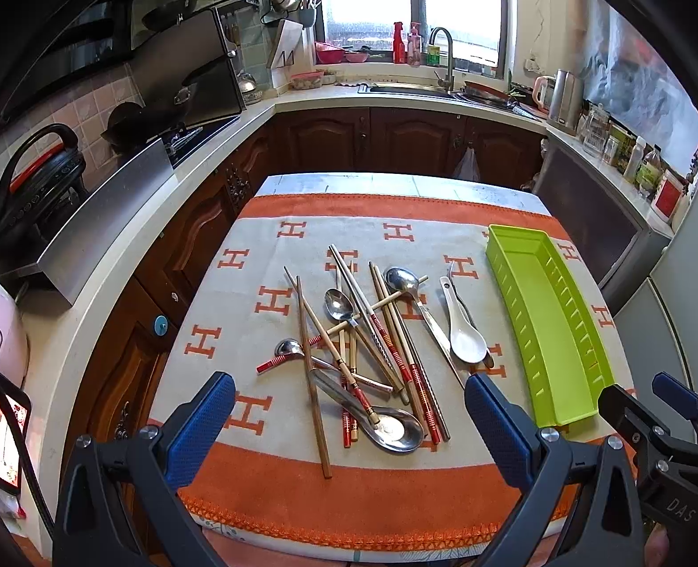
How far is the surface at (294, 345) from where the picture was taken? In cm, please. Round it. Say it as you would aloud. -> thirty centimetres
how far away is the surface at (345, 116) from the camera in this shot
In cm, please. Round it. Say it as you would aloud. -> eighty-six centimetres
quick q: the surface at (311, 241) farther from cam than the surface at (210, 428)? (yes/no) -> yes
